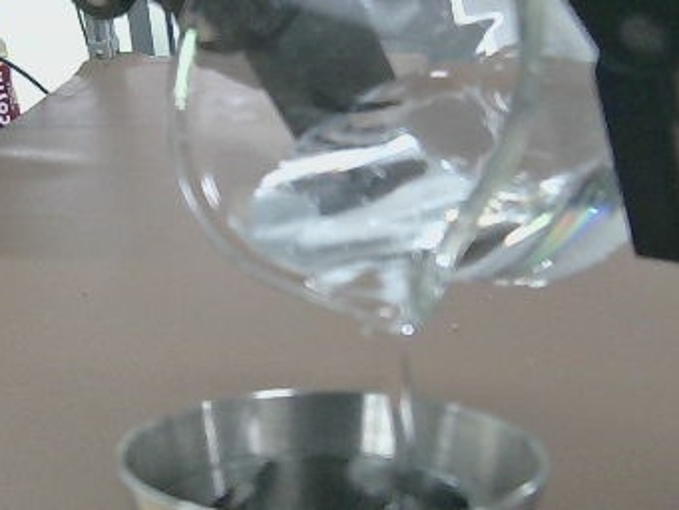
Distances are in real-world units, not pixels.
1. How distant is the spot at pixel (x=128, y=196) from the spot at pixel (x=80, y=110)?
about 11.0 in
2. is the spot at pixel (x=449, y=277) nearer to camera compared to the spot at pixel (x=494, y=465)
yes
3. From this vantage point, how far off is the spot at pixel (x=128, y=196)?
about 30.4 in
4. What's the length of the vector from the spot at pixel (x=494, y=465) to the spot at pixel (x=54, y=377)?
about 13.8 in
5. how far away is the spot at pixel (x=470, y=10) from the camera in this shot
about 4.9 in
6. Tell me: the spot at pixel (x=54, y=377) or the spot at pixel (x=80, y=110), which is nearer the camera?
the spot at pixel (x=54, y=377)
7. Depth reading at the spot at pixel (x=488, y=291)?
about 23.4 in
